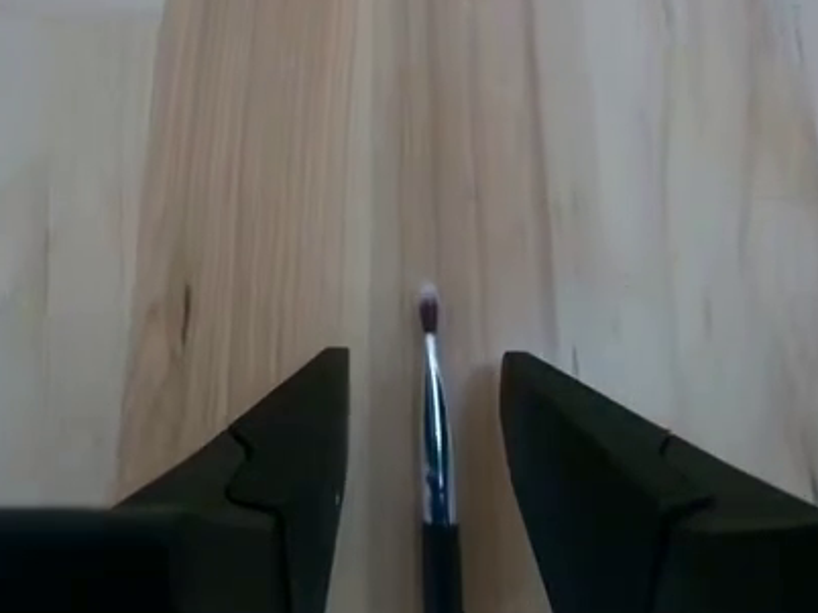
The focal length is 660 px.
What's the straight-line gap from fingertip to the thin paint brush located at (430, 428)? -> 1.2 centimeters
